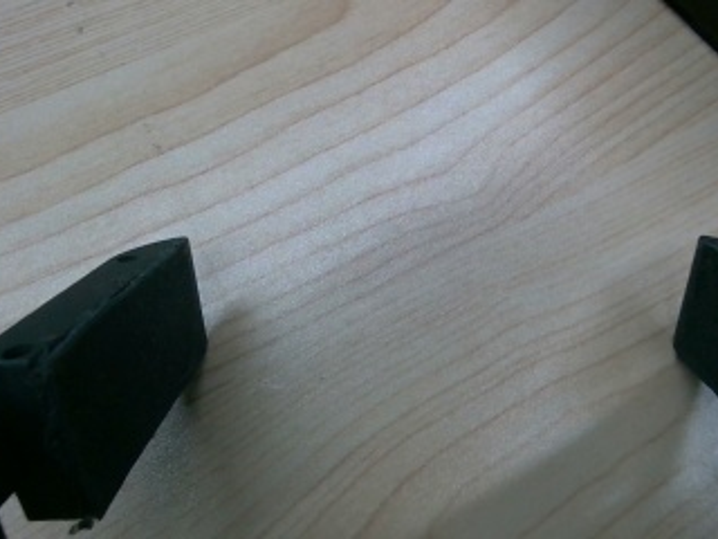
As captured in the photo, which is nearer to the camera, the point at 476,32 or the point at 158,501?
the point at 158,501

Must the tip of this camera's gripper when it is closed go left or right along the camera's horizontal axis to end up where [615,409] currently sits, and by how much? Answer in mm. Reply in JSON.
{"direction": "right", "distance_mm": 27}

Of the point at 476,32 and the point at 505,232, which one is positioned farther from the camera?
the point at 476,32

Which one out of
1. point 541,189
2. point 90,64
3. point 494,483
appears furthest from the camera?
point 90,64

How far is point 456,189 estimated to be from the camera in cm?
10.7

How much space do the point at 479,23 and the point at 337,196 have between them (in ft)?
0.207

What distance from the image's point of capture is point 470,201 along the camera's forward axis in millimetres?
106

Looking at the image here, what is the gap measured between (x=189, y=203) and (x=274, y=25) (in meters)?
0.055

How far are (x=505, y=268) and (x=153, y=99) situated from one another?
0.093m

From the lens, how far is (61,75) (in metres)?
0.127

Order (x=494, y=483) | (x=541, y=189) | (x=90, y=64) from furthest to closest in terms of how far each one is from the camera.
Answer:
(x=90, y=64)
(x=541, y=189)
(x=494, y=483)

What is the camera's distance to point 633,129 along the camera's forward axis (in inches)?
4.34

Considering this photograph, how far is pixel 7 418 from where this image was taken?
5.8 centimetres

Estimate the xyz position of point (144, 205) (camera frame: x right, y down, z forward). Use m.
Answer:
(-0.046, -0.014, 0.111)

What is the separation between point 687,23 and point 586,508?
0.125 meters

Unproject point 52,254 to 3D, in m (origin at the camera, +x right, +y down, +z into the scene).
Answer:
(-0.064, -0.003, 0.108)

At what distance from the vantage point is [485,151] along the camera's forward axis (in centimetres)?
11.1

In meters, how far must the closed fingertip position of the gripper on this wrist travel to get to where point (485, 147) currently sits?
0.032

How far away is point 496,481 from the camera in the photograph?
0.084 m

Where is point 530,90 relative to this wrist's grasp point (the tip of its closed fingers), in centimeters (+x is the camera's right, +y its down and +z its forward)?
(2.2, -4.6, 0.7)

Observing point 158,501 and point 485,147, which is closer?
point 158,501

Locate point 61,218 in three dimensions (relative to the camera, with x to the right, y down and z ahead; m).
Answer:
(-0.064, -0.011, 0.111)

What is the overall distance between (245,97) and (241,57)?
0.013m

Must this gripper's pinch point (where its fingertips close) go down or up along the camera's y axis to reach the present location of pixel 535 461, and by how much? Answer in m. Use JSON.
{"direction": "down", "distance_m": 0.033}

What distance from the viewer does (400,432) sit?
8.9cm

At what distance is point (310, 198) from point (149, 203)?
0.035 m

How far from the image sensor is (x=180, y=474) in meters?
0.090
